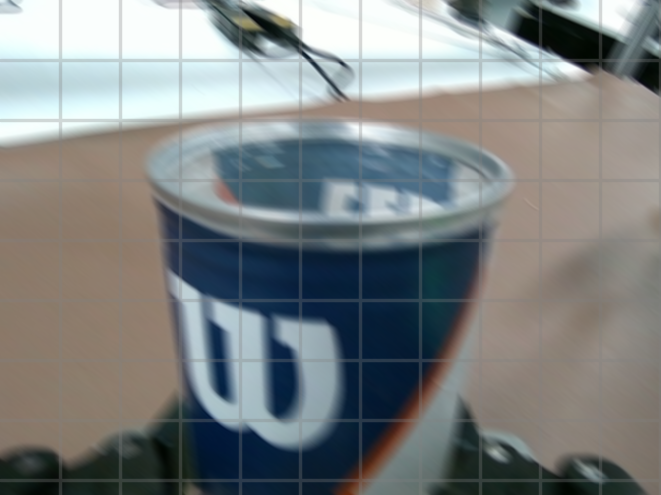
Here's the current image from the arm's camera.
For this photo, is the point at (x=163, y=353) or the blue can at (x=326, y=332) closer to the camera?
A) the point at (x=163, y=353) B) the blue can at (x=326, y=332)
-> B)
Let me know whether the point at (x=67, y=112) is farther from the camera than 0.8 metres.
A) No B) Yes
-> A)
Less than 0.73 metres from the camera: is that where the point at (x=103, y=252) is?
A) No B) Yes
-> B)
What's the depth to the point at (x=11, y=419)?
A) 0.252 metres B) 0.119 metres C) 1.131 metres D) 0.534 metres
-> A)
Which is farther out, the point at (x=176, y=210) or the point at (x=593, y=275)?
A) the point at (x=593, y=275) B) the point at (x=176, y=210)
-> A)
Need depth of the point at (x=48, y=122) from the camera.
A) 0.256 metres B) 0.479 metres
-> B)
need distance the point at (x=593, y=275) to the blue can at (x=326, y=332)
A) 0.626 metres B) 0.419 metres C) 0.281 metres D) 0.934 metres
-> B)
